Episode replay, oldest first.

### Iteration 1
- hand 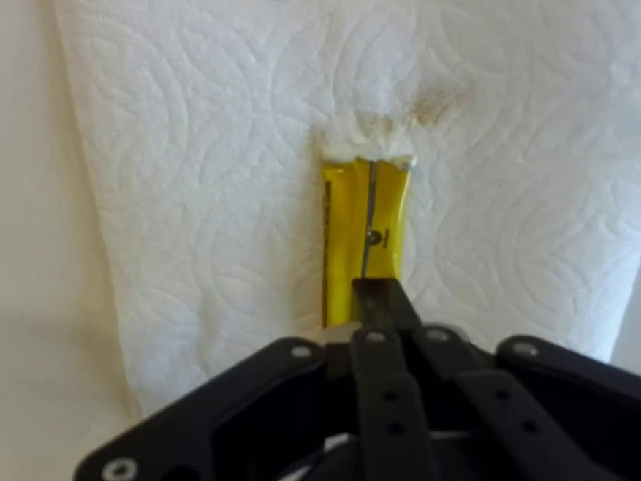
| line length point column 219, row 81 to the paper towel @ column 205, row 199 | 1.5 inches |
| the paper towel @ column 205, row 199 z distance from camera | 6.9 inches |
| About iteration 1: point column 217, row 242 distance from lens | 7.1 inches |

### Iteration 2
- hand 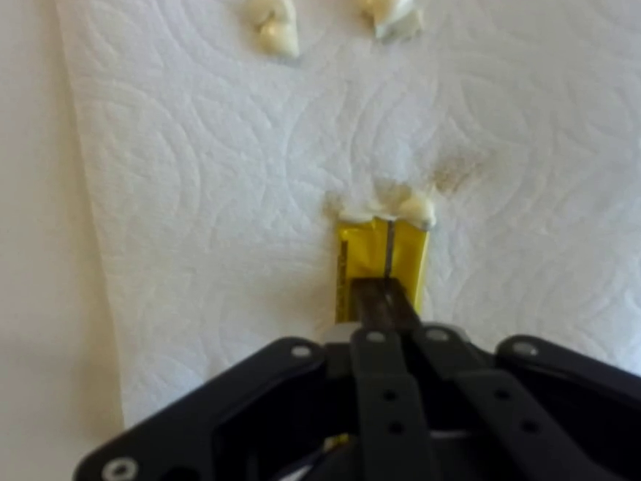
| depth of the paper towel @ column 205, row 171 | 6.3 inches |
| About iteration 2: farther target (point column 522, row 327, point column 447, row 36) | point column 522, row 327 |
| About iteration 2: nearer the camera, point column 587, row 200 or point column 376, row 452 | point column 376, row 452 |
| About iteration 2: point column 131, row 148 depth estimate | 6.1 inches |
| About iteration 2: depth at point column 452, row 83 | 6.1 inches |
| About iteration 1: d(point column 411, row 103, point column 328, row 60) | 1.1 inches |
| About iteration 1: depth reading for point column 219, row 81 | 6.3 inches |
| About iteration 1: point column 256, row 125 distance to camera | 6.6 inches |
